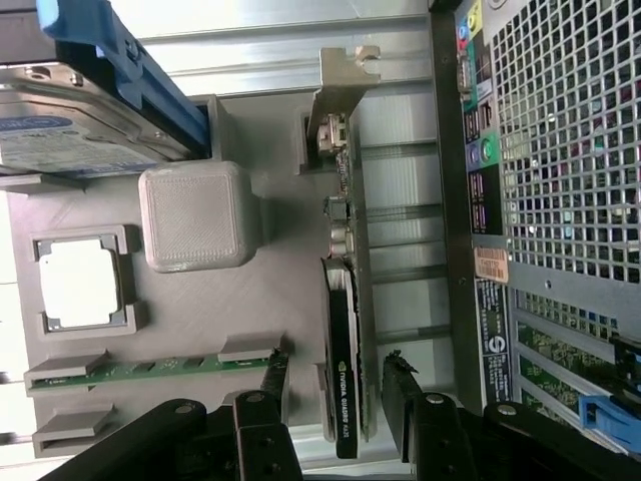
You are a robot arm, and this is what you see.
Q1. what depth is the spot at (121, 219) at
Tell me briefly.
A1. About 239 millimeters.

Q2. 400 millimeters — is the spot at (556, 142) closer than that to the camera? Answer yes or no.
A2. Yes

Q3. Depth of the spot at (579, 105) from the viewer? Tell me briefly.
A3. It's roughly 138 millimeters from the lens.

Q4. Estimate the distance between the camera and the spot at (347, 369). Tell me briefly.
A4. I'd estimate 175 millimeters.

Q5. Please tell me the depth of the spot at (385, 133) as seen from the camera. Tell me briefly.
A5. Roughly 251 millimeters from the viewpoint.

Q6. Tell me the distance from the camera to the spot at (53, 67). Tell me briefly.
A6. Somewhere near 94 millimeters.

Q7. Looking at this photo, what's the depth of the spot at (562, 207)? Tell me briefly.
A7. Its depth is about 153 millimeters.

